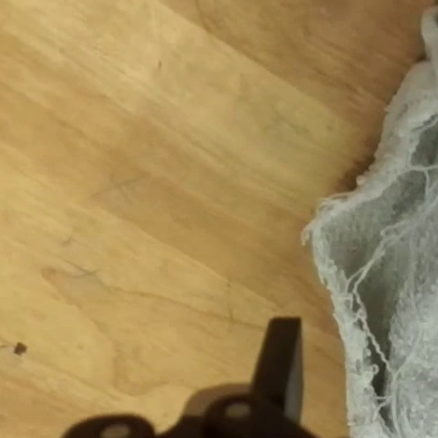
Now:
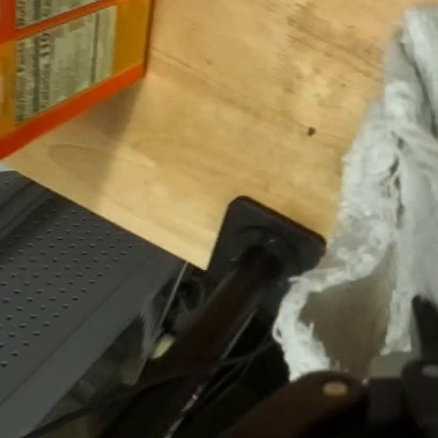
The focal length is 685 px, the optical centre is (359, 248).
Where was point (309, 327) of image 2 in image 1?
moved
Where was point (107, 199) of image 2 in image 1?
out of view
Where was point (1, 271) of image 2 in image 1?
out of view
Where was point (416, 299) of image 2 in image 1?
moved
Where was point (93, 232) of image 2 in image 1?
out of view
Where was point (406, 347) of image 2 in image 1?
moved
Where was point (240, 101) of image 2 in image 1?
out of view
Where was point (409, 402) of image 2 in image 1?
on the gripper
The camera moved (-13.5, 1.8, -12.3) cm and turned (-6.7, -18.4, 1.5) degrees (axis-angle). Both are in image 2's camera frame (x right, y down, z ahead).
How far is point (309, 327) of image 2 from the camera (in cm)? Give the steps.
In image 1: it moved, so can't triangulate
Depth ≈ 16.5 cm
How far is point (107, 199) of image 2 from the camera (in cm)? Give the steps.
In image 1: out of view, so can't triangulate
Depth ≈ 51.9 cm
